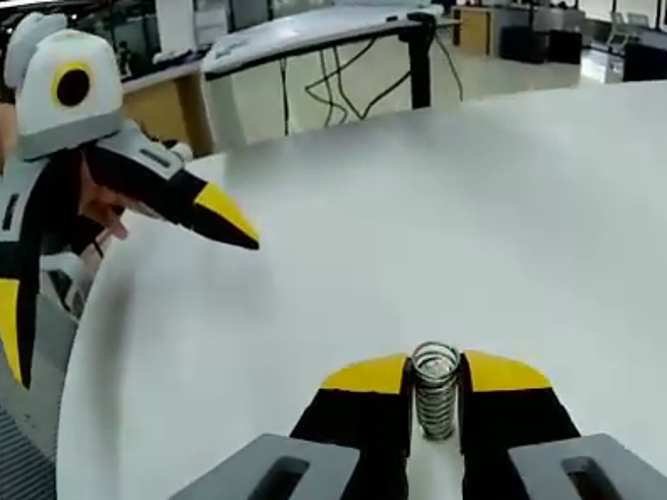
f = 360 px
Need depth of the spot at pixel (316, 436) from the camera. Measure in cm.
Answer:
Roughly 7.1 centimetres.
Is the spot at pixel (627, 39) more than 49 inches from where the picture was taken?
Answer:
yes
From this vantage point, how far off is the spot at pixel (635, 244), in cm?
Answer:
About 19.5 centimetres from the camera.
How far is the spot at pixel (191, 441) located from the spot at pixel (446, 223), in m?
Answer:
The distance is about 0.230 metres.
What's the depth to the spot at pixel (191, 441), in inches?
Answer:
About 6.4 inches from the camera.
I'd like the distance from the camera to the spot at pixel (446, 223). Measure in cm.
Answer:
I'd say 26.3 centimetres.
